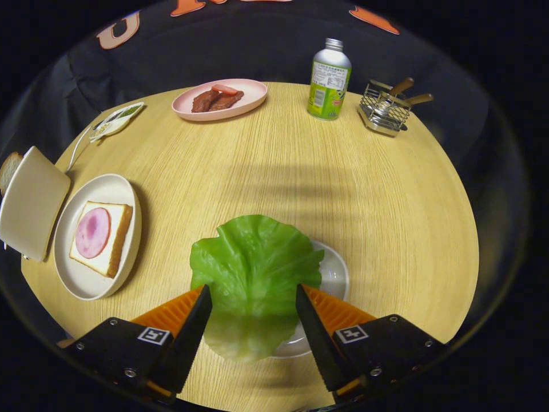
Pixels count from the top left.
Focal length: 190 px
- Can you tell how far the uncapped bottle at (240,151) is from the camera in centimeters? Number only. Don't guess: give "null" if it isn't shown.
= null
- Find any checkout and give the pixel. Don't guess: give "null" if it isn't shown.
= null
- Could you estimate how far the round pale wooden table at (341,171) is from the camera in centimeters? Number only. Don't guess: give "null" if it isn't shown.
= 24.7
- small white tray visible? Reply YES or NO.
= YES
